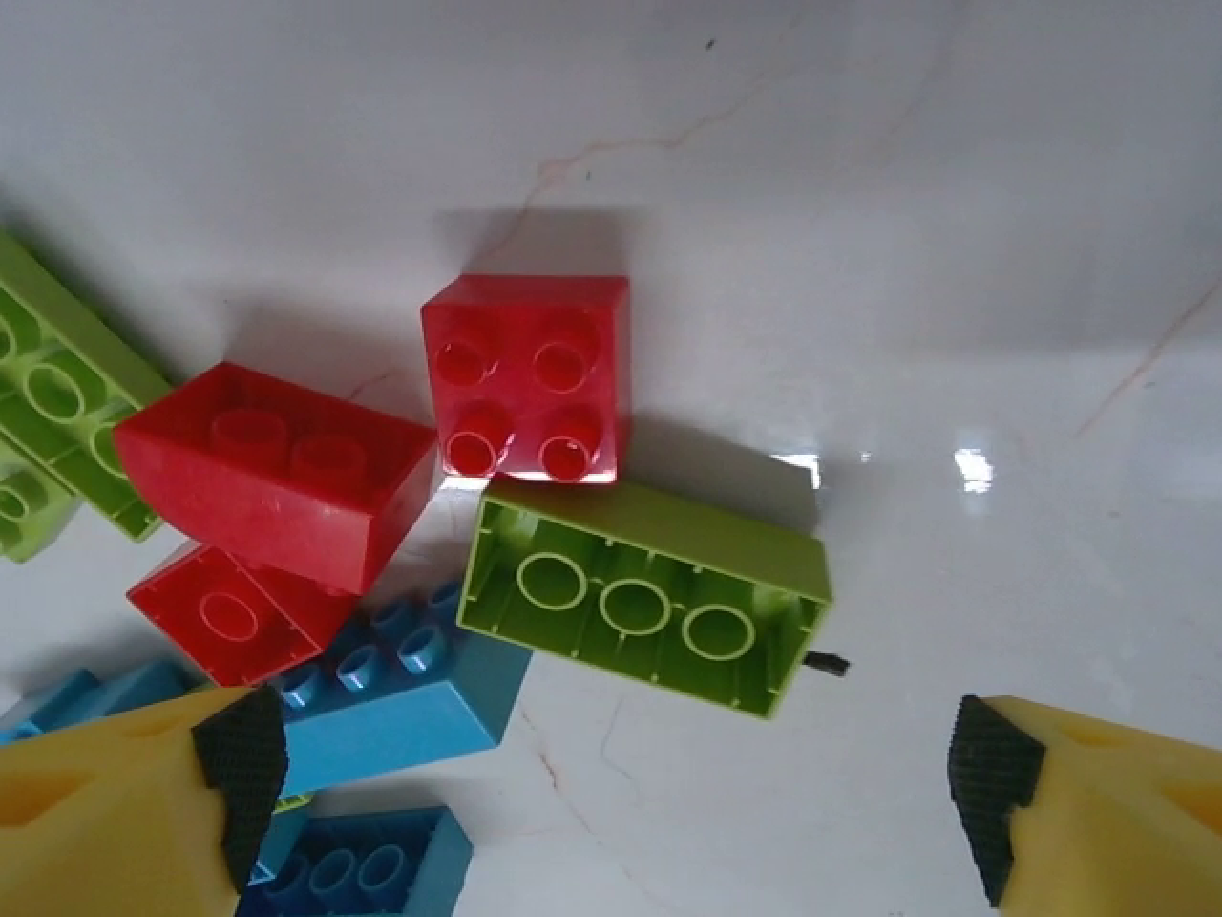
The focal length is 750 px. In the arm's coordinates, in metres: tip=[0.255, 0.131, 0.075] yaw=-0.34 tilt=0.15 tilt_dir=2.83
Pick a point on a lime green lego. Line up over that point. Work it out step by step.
Lime green lego: pixel (634, 581)
Where the gripper would land: (654, 535)
Gap right in the picture ≈ -0.002 m
Gap up in the picture ≈ -0.008 m
Picture right, in the arm's axes = (cos(yaw), sin(yaw)) = (cos(-0.34), sin(-0.34)) = (0.943, -0.333)
Picture up, in the arm's axes = (-sin(yaw), cos(yaw)) = (0.333, 0.943)
Move = gap right · picture right + gap up · picture up = -0.002 · (0.943, -0.333) + (-0.008) · (0.333, 0.943) = (-0.005, -0.007) m
Target = tip + move = (0.255, 0.131) + (-0.005, -0.007) = (0.250, 0.124) m
Length of the move = √((-0.005)² + (-0.007)²) = 0.009 m
Already lined up (within 0.02 m)? 0.009 < 0.02, so yes
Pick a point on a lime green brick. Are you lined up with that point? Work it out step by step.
Lime green brick: pixel (35, 505)
Where the gripper would land: (654, 535)
Gap right in the picture ≈ -0.136 m
Gap up in the picture ≈ -0.010 m (as if seen from straight overhead; perspective puts the point's pixel above the landing spot)
Picture right, in the arm's axes = (cos(yaw), sin(yaw)) = (cos(-0.34), sin(-0.34)) = (0.943, -0.333)
Picture up, in the arm's axes = (-sin(yaw), cos(yaw)) = (0.333, 0.943)
Move = gap right · picture right + gap up · picture up = -0.136 · (0.943, -0.333) + (-0.010) · (0.333, 0.943) = (-0.132, 0.036) m
Target = tip + move = (0.255, 0.131) + (-0.132, 0.036) = (0.123, 0.167) m
Length of the move = √((-0.132)² + 0.036²) = 0.137 m
Lined up (within 0.02 m)? 0.137 ≥ 0.02, so no
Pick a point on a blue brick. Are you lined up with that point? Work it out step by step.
Blue brick: pixel (388, 860)
Where the gripper would land: (654, 535)
Gap right in the picture ≈ -0.069 m
Gap up in the picture ≈ -0.114 m
Picture right, in the arm's axes = (cos(yaw), sin(yaw)) = (cos(-0.34), sin(-0.34)) = (0.943, -0.333)
Picture up, in the arm's axes = (-sin(yaw), cos(yaw)) = (0.333, 0.943)
Move = gap right · picture right + gap up · picture up = -0.069 · (0.943, -0.333) + (-0.114) · (0.333, 0.943) = (-0.103, -0.085) m
Target = tip + move = (0.255, 0.131) + (-0.103, -0.085) = (0.152, 0.046) m
Length of the move = √((-0.103)² + (-0.085)²) = 0.134 m
Lined up (within 0.02 m)? 0.134 ≥ 0.02, so no
